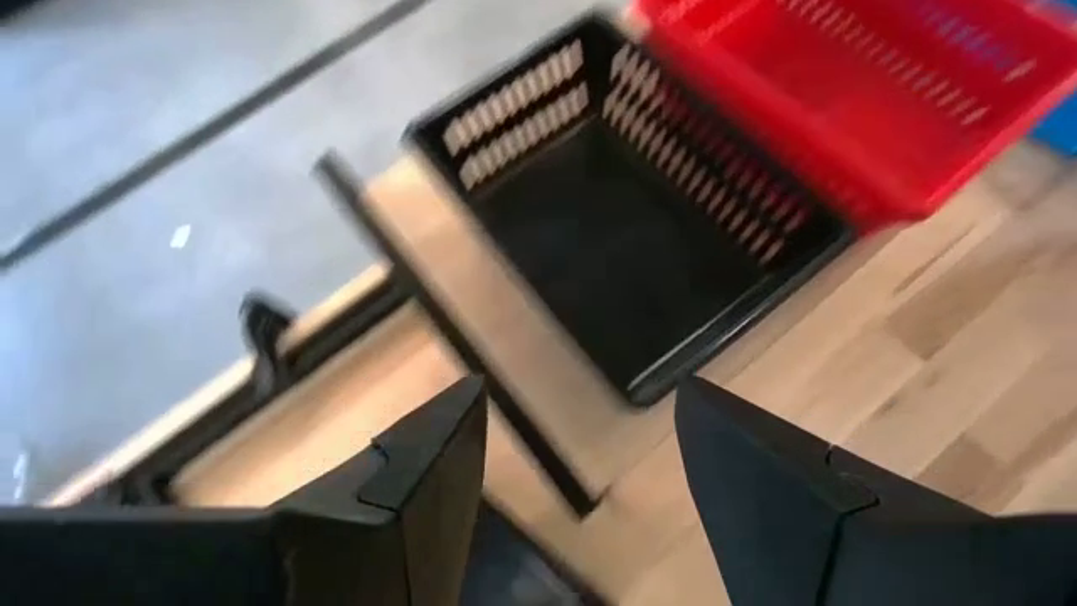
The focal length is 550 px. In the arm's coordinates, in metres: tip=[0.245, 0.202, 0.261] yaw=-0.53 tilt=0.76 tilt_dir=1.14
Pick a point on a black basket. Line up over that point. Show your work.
Black basket: at (631, 238)
Going straight down, the gripper lands at: (596, 474)
Error right in the picture ≈ 0.022 m
Error up in the picture ≈ 0.114 m
Picture right, in the arm's axes = (cos(yaw), sin(yaw)) = (cos(-0.53), sin(-0.53)) = (0.863, -0.506)
Picture up, in the arm's axes = (-sin(yaw), cos(yaw)) = (0.506, 0.863)
Move = error right × picture right + error up × picture up = 0.022 × (0.863, -0.506) + 0.114 × (0.506, 0.863) = (0.077, 0.087) m
Goal = tip + move = (0.245, 0.202) + (0.077, 0.087) = (0.322, 0.289) m
Distance to move = √(0.077² + 0.087²) = 0.116 m
Lined up before moving (within 0.02 m)? 0.116 ≥ 0.02, so no
